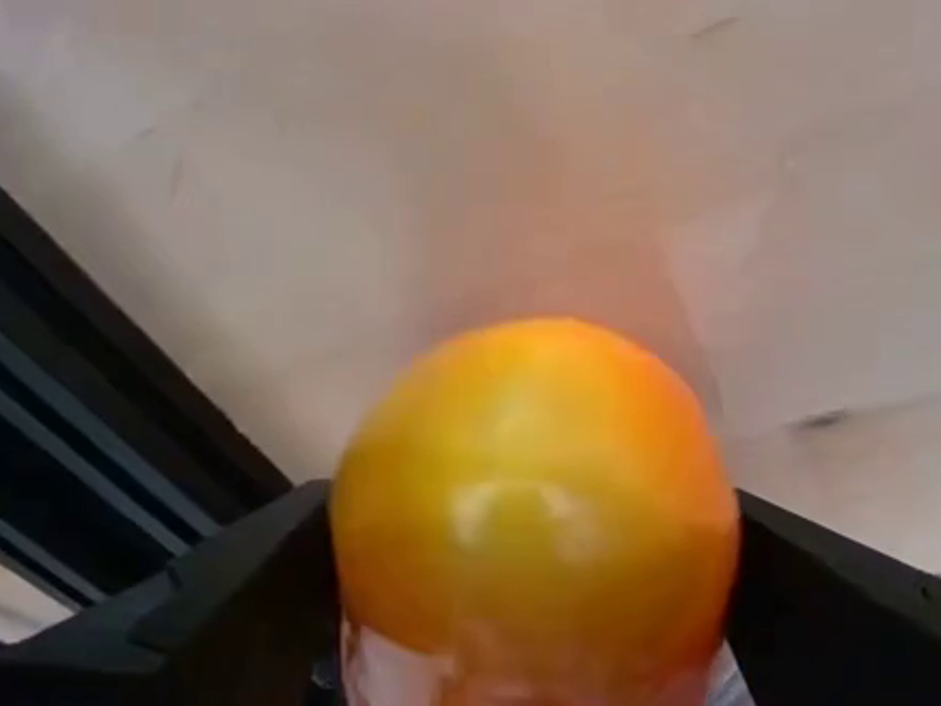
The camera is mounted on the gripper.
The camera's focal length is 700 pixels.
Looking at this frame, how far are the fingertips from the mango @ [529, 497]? 2.9 cm from the fingertips.
